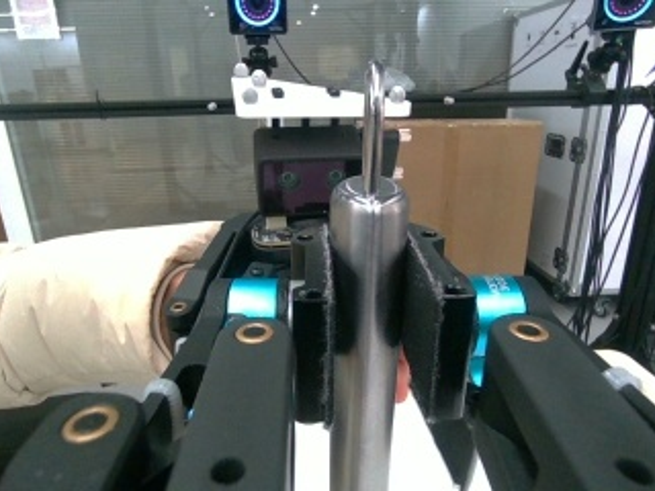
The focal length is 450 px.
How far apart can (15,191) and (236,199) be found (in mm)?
1265

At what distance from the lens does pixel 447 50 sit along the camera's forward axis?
2553 mm

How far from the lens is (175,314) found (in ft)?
0.322

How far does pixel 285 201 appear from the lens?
6.66 inches

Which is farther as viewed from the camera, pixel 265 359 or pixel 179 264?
pixel 179 264

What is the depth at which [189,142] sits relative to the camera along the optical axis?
2.514 meters

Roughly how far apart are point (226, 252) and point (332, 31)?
260.8cm

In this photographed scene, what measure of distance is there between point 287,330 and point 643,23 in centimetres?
136.1

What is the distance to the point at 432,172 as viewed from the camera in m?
1.810

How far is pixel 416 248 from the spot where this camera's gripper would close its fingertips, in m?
0.025

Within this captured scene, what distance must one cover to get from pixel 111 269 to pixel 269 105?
0.595ft

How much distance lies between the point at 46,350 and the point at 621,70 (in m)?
1.389

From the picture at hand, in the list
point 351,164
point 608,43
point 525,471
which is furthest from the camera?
point 608,43

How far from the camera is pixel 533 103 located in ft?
3.792

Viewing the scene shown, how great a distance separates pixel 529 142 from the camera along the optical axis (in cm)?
179.1

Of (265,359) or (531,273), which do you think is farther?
(531,273)

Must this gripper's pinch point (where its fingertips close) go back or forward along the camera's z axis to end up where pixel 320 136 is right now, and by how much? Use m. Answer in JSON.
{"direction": "forward", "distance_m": 0.048}

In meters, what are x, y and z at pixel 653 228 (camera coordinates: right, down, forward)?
(0.884, -0.047, 1.218)

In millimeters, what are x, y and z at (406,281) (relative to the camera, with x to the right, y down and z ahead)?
(17, 8, 95)

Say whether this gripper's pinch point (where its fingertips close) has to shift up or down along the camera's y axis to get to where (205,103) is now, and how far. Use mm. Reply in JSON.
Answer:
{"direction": "up", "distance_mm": 356}

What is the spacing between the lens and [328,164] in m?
0.159

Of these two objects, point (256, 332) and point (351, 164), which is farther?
point (351, 164)

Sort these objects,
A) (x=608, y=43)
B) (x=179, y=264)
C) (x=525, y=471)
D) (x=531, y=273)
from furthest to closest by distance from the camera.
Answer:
(x=531, y=273)
(x=608, y=43)
(x=179, y=264)
(x=525, y=471)

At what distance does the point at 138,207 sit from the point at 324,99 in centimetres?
270.5

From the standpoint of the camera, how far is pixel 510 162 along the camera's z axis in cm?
181.2

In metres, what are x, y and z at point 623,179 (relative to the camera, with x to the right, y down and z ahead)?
(0.863, -0.195, 1.312)

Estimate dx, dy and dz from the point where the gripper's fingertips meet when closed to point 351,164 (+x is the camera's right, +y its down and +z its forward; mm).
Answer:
(2, -36, 49)
